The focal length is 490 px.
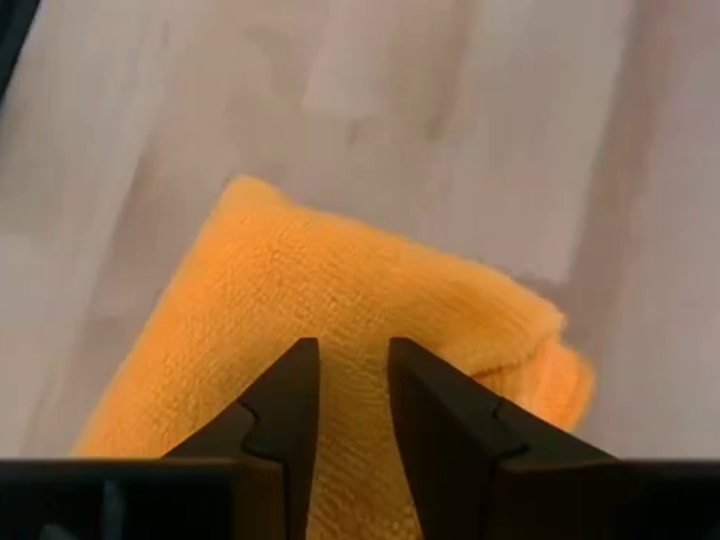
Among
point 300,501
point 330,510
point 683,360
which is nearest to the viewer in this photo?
point 300,501

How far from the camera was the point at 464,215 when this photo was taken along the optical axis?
149mm

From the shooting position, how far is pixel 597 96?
154 mm

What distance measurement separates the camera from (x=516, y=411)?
0.07 m

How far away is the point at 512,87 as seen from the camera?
0.15 meters

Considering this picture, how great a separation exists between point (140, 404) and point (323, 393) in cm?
4.6

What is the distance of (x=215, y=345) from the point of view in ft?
0.39

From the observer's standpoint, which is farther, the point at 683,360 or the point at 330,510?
the point at 683,360

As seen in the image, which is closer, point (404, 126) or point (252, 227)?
point (252, 227)

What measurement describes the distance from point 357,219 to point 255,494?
114mm

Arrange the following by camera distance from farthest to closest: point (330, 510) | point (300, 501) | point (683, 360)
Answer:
1. point (683, 360)
2. point (330, 510)
3. point (300, 501)

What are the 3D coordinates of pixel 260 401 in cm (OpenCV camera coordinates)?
(-1.5, 2.0, 7.2)

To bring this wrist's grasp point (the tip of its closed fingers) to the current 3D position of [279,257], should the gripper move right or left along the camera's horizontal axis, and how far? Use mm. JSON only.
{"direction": "left", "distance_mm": 20}

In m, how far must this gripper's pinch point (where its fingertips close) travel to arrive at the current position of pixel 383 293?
0.02

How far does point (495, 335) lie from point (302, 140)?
84 mm

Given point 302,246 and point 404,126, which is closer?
point 302,246

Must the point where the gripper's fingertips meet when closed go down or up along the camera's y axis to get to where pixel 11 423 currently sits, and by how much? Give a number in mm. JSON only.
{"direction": "down", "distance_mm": 28}

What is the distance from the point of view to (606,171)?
151 millimetres

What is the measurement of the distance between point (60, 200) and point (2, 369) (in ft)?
0.19

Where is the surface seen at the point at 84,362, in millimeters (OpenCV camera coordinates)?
(-84, 28, 142)

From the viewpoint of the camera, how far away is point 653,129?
0.15 m

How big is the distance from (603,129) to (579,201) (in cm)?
2.4

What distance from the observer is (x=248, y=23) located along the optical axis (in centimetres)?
15.9

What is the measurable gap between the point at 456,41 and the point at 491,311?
0.09 metres

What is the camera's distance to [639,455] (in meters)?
0.14

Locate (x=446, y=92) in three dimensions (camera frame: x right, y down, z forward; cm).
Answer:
(2.6, -5.5, 15.5)

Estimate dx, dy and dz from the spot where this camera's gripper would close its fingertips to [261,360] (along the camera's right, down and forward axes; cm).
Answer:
(-2.4, 0.2, 0.7)
